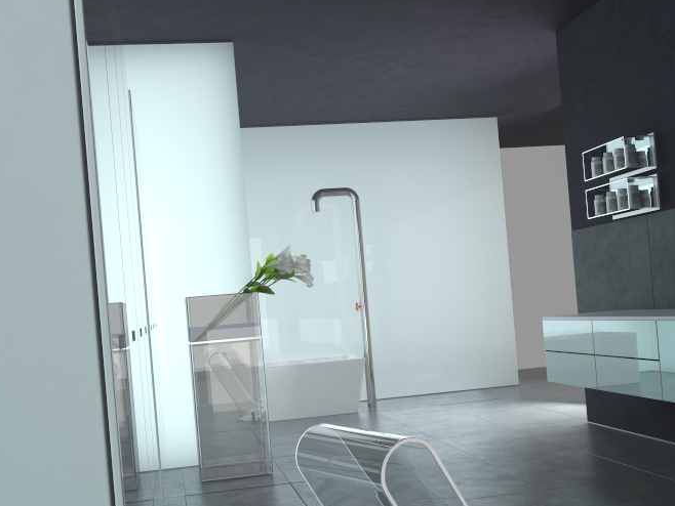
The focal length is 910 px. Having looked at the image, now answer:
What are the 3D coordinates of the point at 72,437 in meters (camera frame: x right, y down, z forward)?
(-0.48, 0.34, 1.65)

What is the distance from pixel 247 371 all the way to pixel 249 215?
4981mm

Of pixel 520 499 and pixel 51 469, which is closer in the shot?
pixel 51 469

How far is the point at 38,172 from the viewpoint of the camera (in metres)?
1.67

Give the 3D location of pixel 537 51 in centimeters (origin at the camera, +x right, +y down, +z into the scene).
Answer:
(207, -209, 956)

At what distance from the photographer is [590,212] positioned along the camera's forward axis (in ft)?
25.9

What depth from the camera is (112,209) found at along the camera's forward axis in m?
2.08

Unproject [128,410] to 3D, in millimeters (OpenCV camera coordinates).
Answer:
(-474, 358, 2055)

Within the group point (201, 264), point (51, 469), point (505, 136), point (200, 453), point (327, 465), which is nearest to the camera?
point (51, 469)

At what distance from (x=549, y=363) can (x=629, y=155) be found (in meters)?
1.84

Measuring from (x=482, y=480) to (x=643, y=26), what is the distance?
3.82m

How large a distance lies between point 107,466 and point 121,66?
7.90 feet

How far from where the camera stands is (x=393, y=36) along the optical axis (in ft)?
28.2

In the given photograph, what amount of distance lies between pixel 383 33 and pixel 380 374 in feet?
17.3

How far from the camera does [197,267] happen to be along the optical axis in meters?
8.12

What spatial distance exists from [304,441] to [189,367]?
4.77 m

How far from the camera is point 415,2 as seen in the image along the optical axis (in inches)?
302

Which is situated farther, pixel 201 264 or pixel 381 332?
pixel 381 332

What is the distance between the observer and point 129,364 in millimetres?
2289

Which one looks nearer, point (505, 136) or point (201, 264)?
point (201, 264)

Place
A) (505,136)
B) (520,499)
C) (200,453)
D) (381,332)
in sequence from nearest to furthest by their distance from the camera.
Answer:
(520,499), (200,453), (381,332), (505,136)

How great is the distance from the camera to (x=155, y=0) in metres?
7.14

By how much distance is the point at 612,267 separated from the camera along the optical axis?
7990 mm
